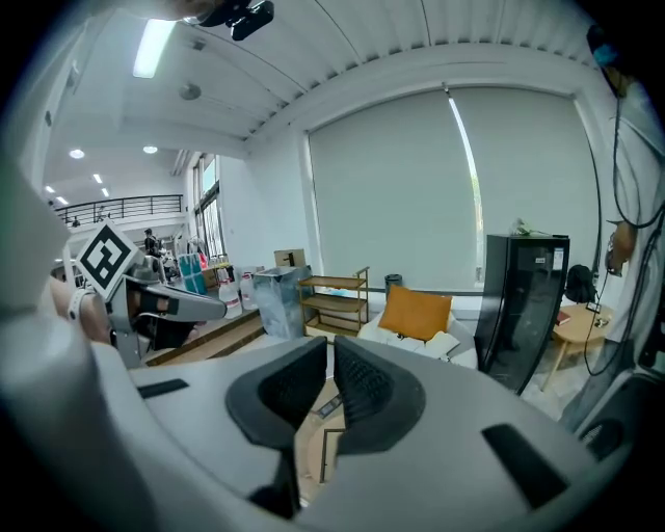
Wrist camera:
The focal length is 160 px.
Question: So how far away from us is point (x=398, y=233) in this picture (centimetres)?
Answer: Approx. 151.0 centimetres

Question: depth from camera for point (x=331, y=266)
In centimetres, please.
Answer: Approx. 201.4 centimetres

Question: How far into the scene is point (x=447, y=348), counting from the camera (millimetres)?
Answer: Approx. 884 millimetres

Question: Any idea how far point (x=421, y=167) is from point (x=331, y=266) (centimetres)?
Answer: Approx. 149.7 centimetres

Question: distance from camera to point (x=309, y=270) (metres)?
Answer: Approx. 1.837 metres

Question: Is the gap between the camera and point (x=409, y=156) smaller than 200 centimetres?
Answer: Yep

